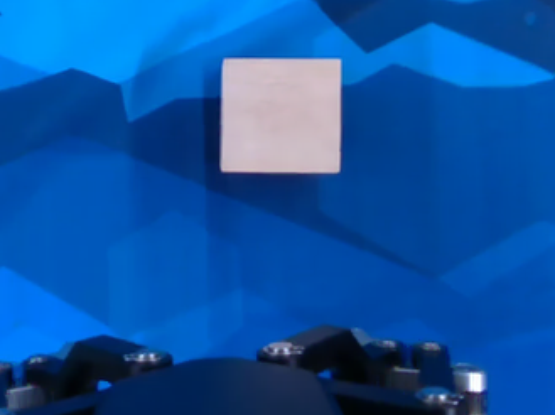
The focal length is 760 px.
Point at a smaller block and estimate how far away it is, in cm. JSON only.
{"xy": [280, 120], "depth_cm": 38.7}
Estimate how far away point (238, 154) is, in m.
0.389
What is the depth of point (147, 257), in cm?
44.3
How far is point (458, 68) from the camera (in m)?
0.439
